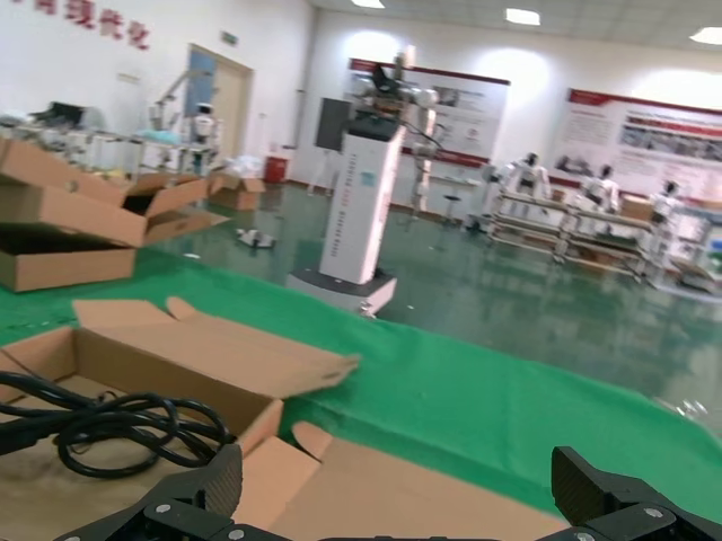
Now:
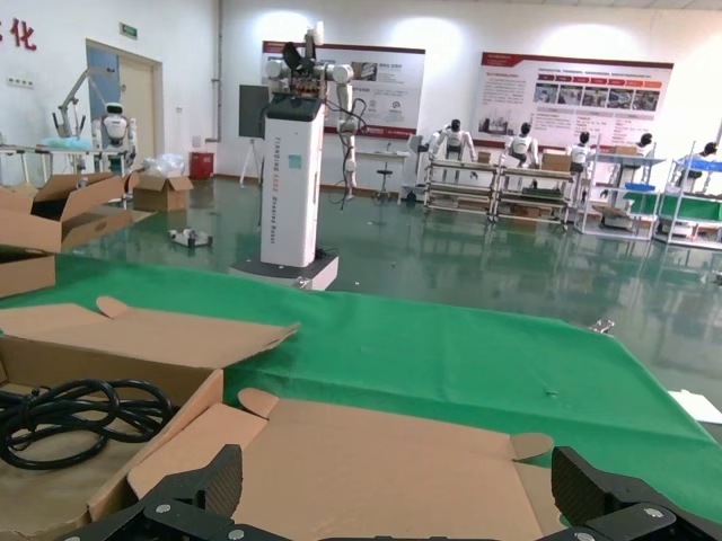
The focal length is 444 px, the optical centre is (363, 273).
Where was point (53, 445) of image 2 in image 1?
[107, 452]
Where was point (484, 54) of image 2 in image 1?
[571, 91]
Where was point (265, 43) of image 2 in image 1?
[353, 60]
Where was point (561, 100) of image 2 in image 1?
[649, 146]
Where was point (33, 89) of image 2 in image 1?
[138, 84]
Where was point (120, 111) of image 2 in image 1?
[209, 111]
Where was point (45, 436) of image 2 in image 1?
[101, 440]
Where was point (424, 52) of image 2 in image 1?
[509, 83]
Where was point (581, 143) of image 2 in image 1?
[666, 193]
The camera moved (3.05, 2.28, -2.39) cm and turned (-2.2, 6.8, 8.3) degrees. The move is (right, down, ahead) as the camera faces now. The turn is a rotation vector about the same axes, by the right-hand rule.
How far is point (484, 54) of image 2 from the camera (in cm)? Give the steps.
Match in image 1: (571, 91)
Lens distortion: small
Corrected for the turn = (571, 91) rotated by (2.2, -6.8, -8.3) degrees = (485, 55)
Disparity in x = 485 − 484 = 1 px, too small to triangulate
Estimated depth ≈ 622.5 cm
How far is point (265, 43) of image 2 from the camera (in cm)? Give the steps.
Match in image 1: (353, 60)
Lens distortion: small
Corrected for the turn = (353, 60) rotated by (2.2, -6.8, -8.3) degrees = (266, 43)
Disparity in x = 266 − 265 = 1 px, too small to triangulate
Estimated depth ≈ 660.8 cm
